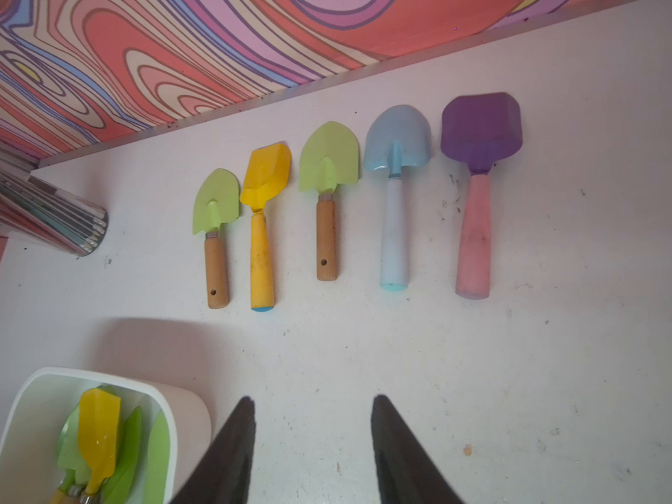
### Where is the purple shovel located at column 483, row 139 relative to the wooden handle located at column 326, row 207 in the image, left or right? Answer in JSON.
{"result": "right"}

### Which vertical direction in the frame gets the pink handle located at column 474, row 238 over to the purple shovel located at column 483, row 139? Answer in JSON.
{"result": "up"}

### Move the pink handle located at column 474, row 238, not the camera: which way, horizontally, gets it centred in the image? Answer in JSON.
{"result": "left"}

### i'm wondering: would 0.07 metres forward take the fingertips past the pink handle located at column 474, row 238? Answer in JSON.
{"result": false}

